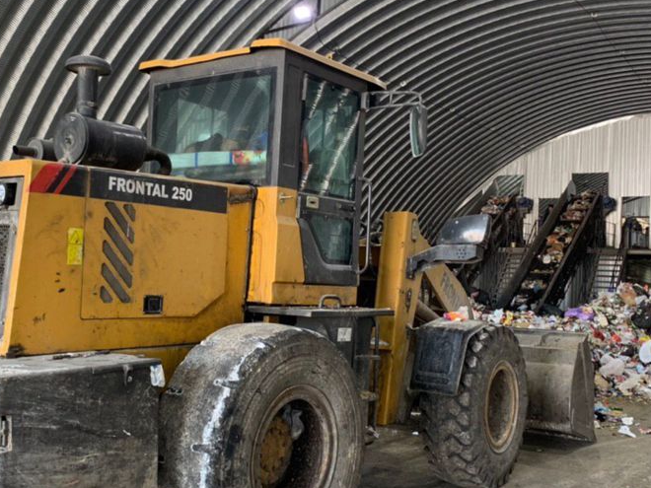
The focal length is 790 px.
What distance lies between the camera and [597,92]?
19.5 meters

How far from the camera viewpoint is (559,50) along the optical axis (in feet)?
52.9

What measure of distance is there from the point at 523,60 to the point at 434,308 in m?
11.7

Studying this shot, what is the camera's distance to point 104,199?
131 inches

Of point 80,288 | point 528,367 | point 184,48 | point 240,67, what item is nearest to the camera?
point 80,288

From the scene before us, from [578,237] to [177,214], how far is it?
16.7 metres

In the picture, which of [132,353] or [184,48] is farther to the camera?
[184,48]

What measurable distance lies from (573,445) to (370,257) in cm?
299

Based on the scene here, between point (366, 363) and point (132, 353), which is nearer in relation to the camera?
point (132, 353)

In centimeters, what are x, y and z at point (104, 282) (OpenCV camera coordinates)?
(-94, 16, 331)

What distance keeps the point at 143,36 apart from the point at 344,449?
837 centimetres

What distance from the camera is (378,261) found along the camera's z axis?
5.16m

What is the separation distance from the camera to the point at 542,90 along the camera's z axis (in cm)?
1851

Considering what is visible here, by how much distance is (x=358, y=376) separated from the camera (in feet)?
14.4

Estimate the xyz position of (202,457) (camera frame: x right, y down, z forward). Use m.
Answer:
(-0.49, 0.85, 3.07)

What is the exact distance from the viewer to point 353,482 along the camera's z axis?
149 inches

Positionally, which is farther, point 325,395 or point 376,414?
point 376,414

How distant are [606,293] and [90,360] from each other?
13.6m

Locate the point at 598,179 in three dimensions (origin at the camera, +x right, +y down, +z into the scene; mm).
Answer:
(8072, -1889, 23802)

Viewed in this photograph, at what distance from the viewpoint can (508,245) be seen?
70.5ft

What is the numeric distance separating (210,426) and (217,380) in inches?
7.6

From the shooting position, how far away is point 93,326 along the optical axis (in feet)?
10.7

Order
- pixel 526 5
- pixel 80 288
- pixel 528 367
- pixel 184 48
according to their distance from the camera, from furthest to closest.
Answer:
pixel 526 5 > pixel 184 48 > pixel 528 367 > pixel 80 288
